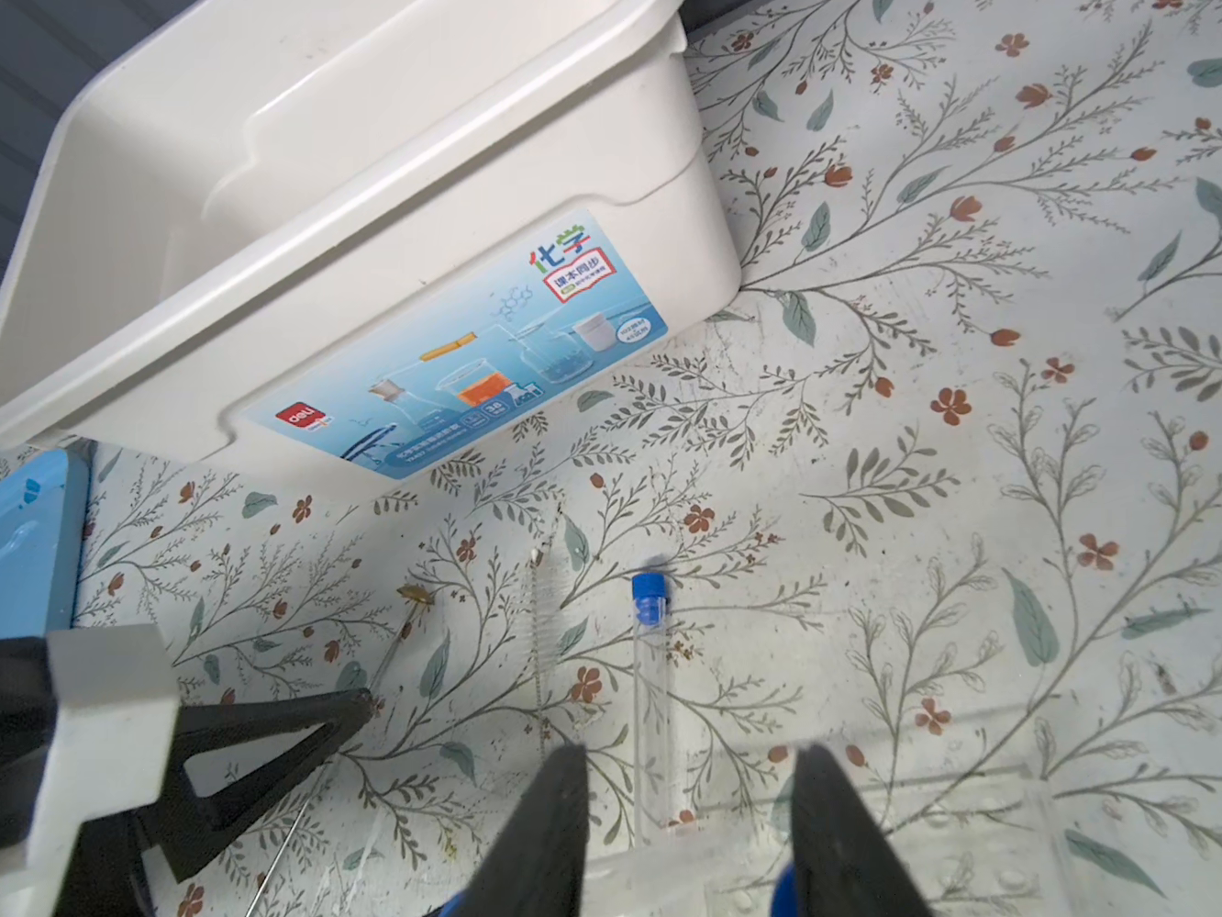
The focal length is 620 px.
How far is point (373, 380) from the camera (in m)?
0.286
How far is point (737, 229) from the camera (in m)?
0.366
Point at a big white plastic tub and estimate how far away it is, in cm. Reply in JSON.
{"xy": [371, 215], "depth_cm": 20.6}
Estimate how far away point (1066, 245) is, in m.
0.291
